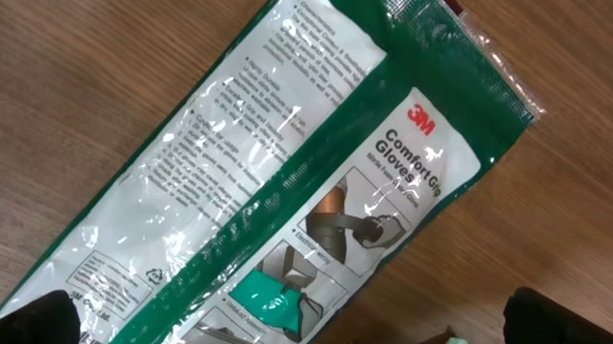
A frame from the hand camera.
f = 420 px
Query: The glove pack at (268, 218) left of the gripper? (Y/N)
Result: Y.
Query: What is the projected distance from the fingertips to the glove pack at (268, 218) along the approach direction? Write numbers in words.
Result: Nine centimetres.
